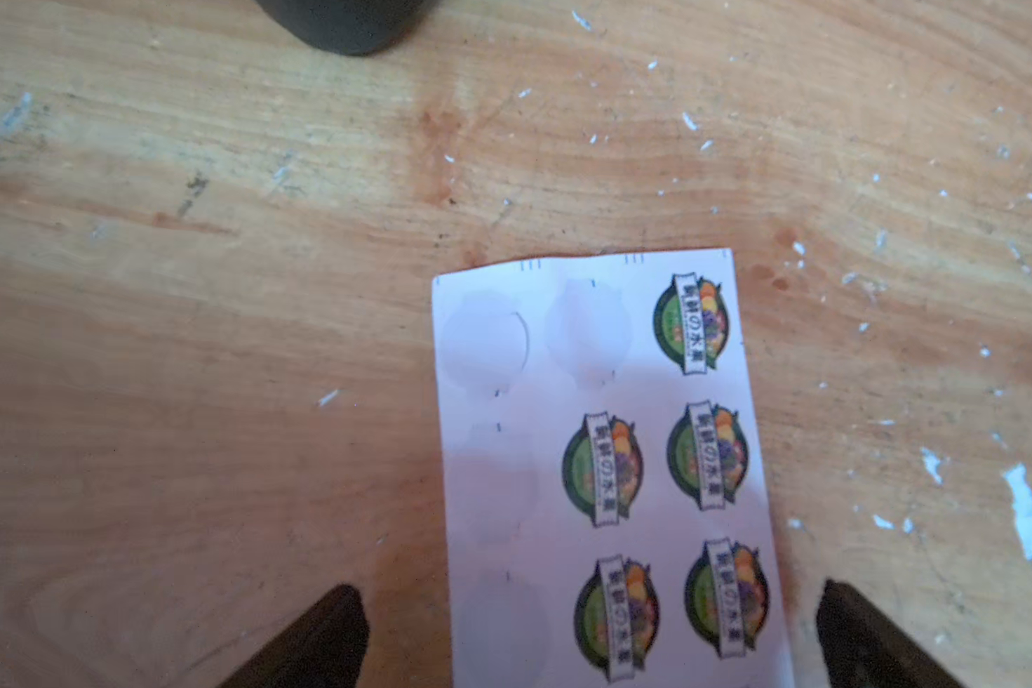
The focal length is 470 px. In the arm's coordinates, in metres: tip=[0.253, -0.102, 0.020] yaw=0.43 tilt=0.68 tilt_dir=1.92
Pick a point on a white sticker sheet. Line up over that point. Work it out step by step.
White sticker sheet: pixel (488, 503)
Spot straight below the gripper: (584, 596)
Offset right in the image: about -0.021 m
Offset up in the image: about 0.019 m
Image right, in the arm's axes = (cos(yaw), sin(yaw)) = (cos(0.43), sin(0.43)) = (0.909, 0.417)
Image up, in the arm's axes = (-sin(yaw), cos(yaw)) = (-0.417, 0.909)
Move = offset right * image right + offset up * image up = -0.021 * (0.909, 0.417) + 0.019 * (-0.417, 0.909) = (-0.027, 0.009) m
New position = tip + move = (0.253, -0.102) + (-0.027, 0.009) = (0.226, -0.093) m
Distance to move = sqrt((-0.027)^2 + 0.009^2) = 0.028 m
Lined up to begin with (within 0.02 m)? 0.028 >= 0.02, so no
